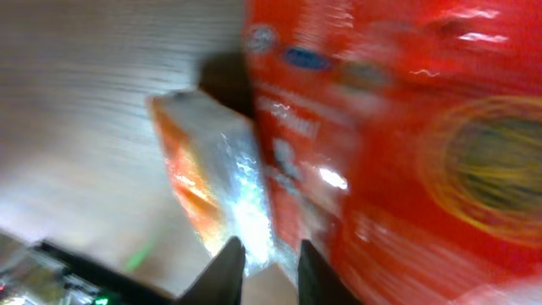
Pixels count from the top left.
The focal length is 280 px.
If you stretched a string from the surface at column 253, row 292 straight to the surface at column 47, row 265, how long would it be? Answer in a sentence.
distance from the surface at column 253, row 292 to the surface at column 47, row 265 is roughly 44.3 cm

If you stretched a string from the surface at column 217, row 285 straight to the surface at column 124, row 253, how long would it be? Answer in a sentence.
distance from the surface at column 217, row 285 to the surface at column 124, row 253 is roughly 34.6 cm

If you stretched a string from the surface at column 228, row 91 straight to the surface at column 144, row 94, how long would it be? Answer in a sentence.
distance from the surface at column 228, row 91 to the surface at column 144, row 94 is roughly 5.5 cm

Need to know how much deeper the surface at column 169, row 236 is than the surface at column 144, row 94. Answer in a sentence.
The depth of the surface at column 169, row 236 exceeds that of the surface at column 144, row 94 by 10.5 cm.

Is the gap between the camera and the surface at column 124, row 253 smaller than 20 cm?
No.

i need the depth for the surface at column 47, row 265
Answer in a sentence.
The depth at the surface at column 47, row 265 is 47.9 cm.

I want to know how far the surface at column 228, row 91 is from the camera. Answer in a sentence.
The surface at column 228, row 91 appears at a camera distance of 12.4 cm.

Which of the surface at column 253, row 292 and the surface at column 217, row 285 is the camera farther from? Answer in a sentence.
Between the surface at column 253, row 292 and the surface at column 217, row 285, the object deeper in the scene is the surface at column 253, row 292.

